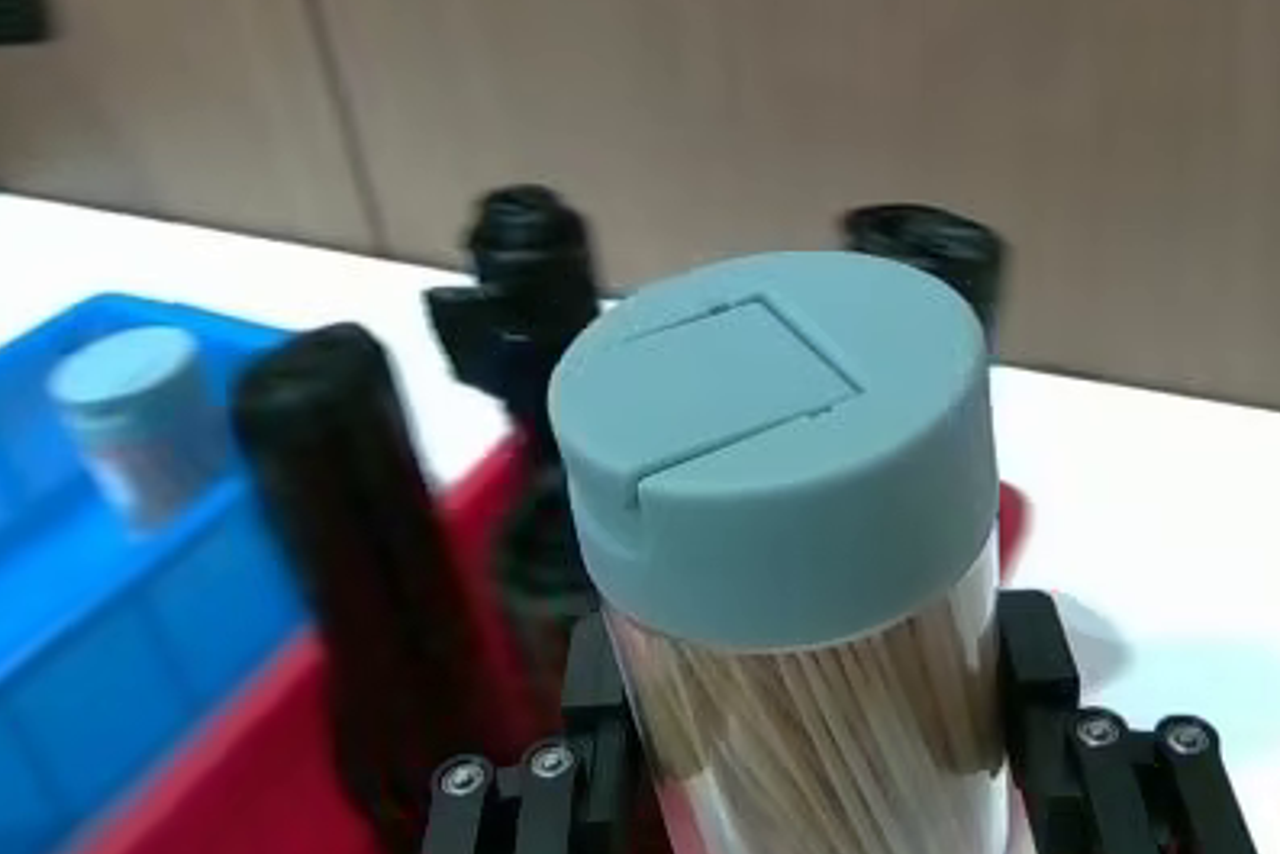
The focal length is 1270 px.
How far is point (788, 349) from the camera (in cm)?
13.3
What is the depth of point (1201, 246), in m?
0.504
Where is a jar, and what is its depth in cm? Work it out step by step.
Position in the image: (775, 420)
Endpoints: (603, 607), (994, 569)
Span in pixels = √((994 − 603)² + (607 − 569)²) = 393 px
Physical span ≈ 4.1 cm
Distance from the camera = focal length × physical span / span in pixels = 1270 × 4.1 / 393 = 13.2 cm
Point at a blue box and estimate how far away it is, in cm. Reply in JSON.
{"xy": [14, 684], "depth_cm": 35.8}
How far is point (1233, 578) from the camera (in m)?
0.442
